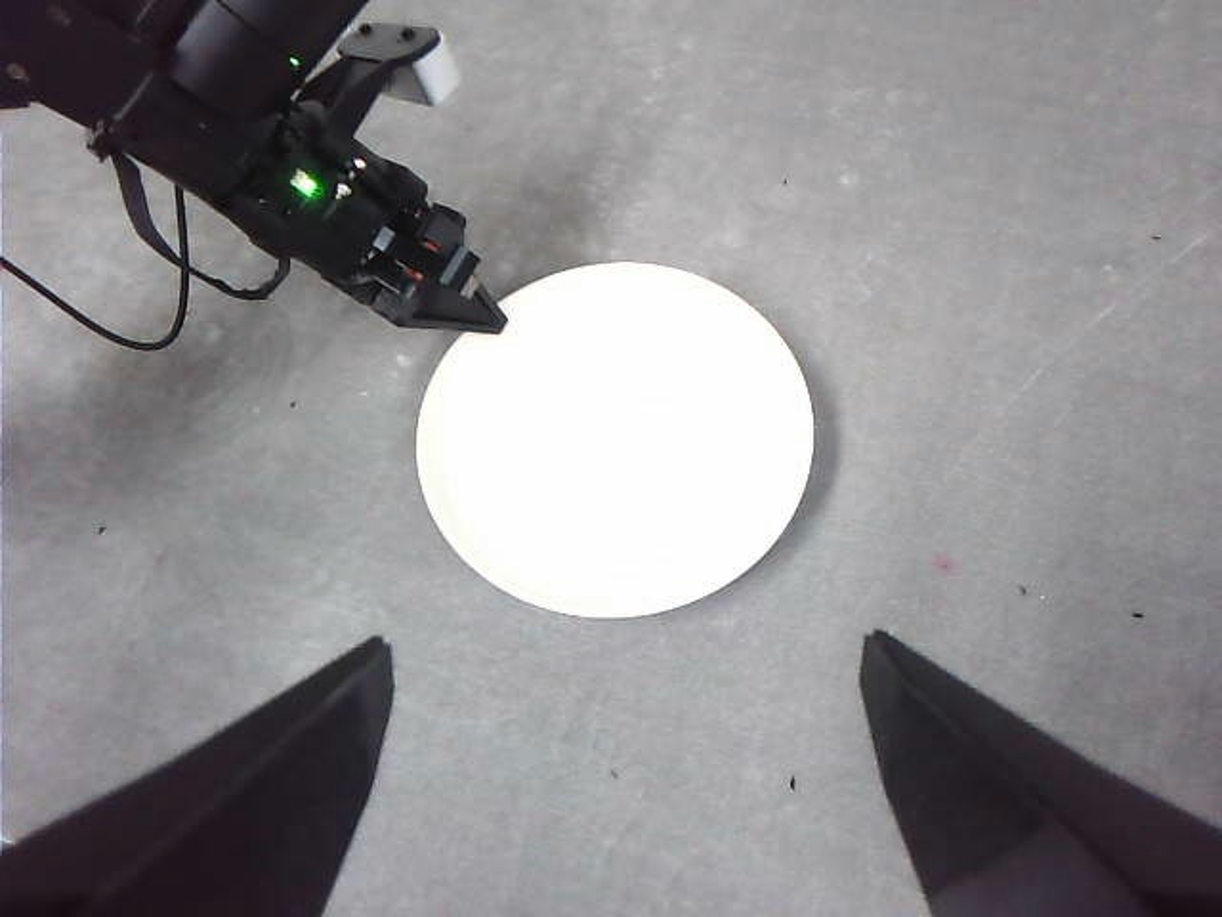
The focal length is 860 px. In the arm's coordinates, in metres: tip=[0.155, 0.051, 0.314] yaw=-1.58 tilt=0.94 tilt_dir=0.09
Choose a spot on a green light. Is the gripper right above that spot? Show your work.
Green light: pixel (308, 186)
Where the gripper would land: (713, 888)
Error right in the picture ≈ -0.158 m
Error up in the picture ≈ 0.261 m
Picture right, in the arm's axes = (cos(yaw), sin(yaw)) = (cos(-1.58), sin(-1.58)) = (-0.009, -1.000)
Picture up, in the arm's axes = (-sin(yaw), cos(yaw)) = (1.000, -0.009)
Move = error right × picture right + error up × picture up = -0.158 × (-0.009, -1.000) + 0.261 × (1.000, -0.009) = (0.262, 0.156) m
Goal = tip + move = (0.155, 0.051) + (0.262, 0.156) = (0.417, 0.207) m
Distance to move = √(0.262² + 0.156²) = 0.305 m
Lined up (within 0.02 m)? 0.305 ≥ 0.02, so no
